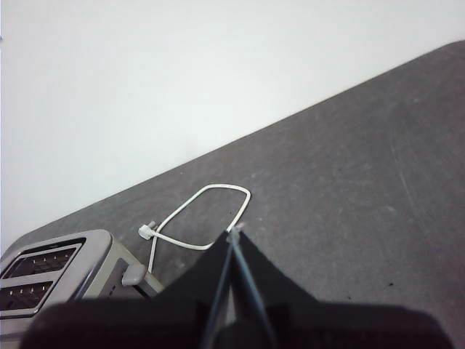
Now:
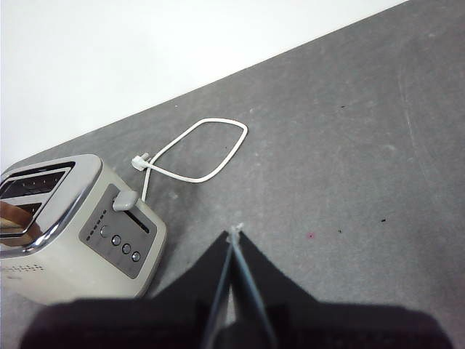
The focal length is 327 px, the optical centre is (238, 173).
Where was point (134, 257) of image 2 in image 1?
hidden
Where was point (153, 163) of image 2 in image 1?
[159, 232]
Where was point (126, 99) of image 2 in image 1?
[134, 169]
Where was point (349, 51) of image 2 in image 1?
[341, 117]
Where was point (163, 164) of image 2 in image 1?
[169, 232]
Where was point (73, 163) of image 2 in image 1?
[84, 239]
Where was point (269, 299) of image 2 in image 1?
on the gripper
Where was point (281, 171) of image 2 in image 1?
[286, 236]
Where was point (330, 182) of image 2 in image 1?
[335, 246]
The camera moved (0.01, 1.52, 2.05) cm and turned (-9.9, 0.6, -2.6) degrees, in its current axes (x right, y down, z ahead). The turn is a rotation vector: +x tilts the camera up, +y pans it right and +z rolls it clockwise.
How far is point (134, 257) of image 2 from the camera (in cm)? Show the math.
In image 1: hidden, so can't triangulate
Estimated depth ≈ 43.3 cm
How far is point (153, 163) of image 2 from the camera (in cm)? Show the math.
In image 1: (159, 232)
Lens distortion: small
Without the rotation = (159, 232) rotated by (9.9, -0.6, 2.6) degrees = (155, 171)
Shift in y = 171 - 163 = 8 px, too small to triangulate
Estimated depth ≈ 68.4 cm
